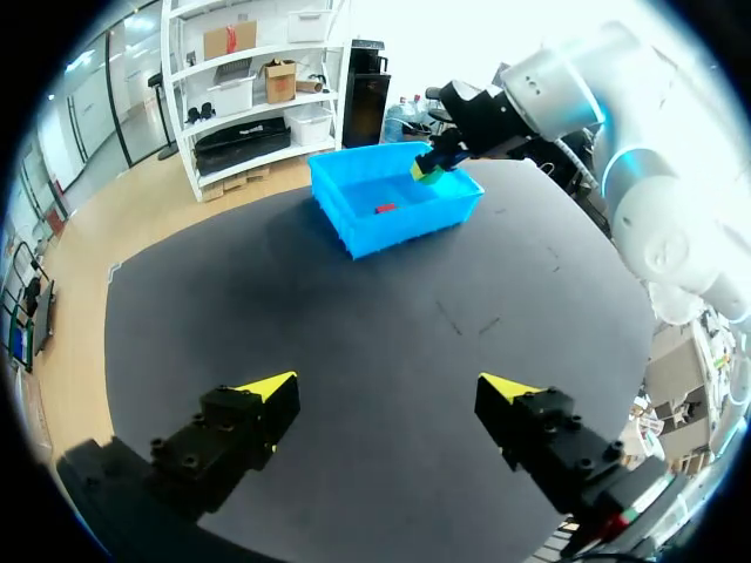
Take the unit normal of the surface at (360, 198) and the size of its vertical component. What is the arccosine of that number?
4 deg.
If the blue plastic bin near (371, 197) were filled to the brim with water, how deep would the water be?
2.7 inches.
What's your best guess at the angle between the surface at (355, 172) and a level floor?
84 deg.
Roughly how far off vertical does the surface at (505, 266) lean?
90 deg.
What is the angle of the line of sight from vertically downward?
34 deg.
